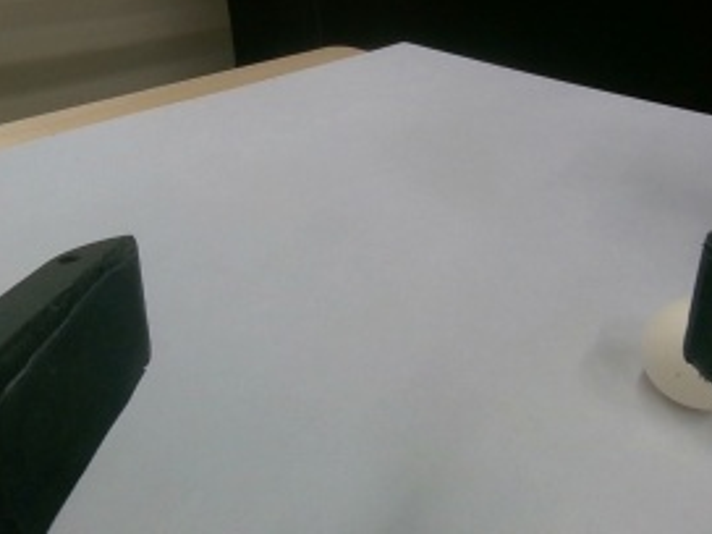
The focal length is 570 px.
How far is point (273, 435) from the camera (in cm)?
19.3
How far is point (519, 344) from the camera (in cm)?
23.6
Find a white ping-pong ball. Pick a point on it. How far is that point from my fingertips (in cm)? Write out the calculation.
Where the fingertips would meet: pixel (407, 258), depth ≈ 11.4 cm
White ping-pong ball: pixel (676, 378), depth ≈ 19.4 cm
Ahead = object depth − fingertip depth = 19.4 − 11.4 = 8.0 cm
Right of the fingertips ≈ 10.0 cm
Down from the fingertips ≈ 4.7 cm
Straight-line distance = √(ahead² + right² + down²) = √(8.0² + 10.0² + 4.7²) = 13.6 cm
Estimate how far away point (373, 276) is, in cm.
27.2
